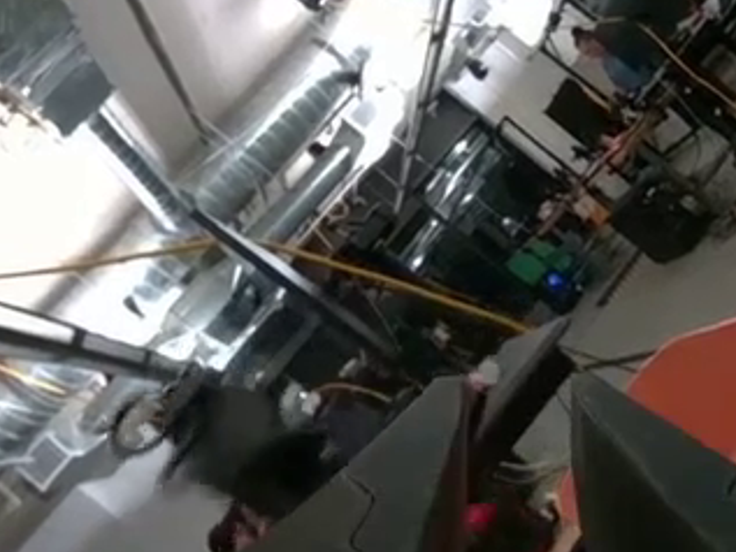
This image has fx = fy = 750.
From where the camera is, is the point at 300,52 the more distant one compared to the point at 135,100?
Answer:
Yes
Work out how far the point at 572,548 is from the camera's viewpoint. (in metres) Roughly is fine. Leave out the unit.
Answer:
0.8
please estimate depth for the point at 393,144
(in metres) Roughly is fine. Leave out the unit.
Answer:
5.3
